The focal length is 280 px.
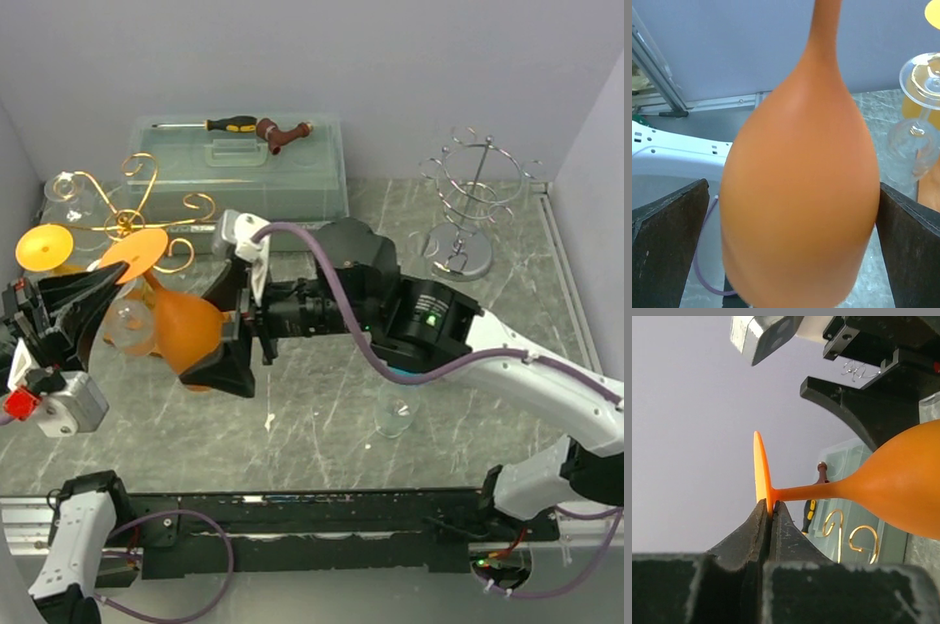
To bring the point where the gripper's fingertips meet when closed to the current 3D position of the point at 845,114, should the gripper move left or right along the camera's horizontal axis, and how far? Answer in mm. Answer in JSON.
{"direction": "right", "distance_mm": 20}

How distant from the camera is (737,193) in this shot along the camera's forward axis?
0.360 feet

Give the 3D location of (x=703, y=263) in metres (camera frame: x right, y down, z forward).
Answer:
(-0.158, 0.211, 0.542)

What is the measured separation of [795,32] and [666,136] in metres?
0.37

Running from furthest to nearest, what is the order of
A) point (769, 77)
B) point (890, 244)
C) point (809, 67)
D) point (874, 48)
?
1. point (769, 77)
2. point (874, 48)
3. point (890, 244)
4. point (809, 67)

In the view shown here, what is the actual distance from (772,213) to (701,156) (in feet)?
1.05

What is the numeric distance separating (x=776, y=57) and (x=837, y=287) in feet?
2.00

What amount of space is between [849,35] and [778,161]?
58.1 cm

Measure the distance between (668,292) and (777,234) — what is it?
48 mm

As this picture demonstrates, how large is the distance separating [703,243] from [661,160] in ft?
0.82

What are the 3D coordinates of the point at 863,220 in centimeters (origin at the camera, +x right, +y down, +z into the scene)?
(3.2, 2.7, 11.2)

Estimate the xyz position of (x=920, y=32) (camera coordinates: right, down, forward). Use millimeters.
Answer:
(290, -262, 582)

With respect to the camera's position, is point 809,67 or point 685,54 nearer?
point 809,67

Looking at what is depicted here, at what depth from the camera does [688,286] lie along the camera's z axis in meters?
0.53

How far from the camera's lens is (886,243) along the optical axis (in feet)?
0.40

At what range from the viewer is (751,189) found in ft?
0.34

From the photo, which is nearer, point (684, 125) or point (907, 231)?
point (907, 231)

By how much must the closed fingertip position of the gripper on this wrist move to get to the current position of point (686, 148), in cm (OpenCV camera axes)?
(-14.1, -2.6, 24.8)

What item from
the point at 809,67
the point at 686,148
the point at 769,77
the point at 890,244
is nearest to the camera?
the point at 809,67

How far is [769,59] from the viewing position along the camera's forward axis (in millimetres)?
667

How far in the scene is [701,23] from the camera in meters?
0.59

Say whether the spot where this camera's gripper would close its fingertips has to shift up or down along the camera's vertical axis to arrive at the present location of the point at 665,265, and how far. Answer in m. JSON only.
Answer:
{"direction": "down", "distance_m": 0.024}

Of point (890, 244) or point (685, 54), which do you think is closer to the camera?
point (890, 244)

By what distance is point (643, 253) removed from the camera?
0.09 meters

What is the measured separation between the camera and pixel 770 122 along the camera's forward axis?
0.330 feet

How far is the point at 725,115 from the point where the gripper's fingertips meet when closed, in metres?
0.62

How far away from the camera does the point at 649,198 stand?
2.119 ft
